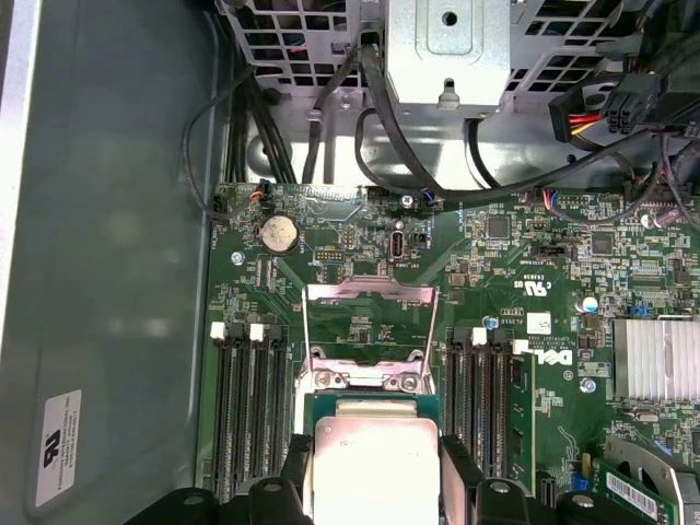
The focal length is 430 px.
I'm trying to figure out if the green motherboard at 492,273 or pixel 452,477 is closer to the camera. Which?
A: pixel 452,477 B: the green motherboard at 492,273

A

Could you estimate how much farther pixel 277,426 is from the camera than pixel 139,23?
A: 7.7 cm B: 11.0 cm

A

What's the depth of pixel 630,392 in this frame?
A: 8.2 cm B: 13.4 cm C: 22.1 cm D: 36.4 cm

C

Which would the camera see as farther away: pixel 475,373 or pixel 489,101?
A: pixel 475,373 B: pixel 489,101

A

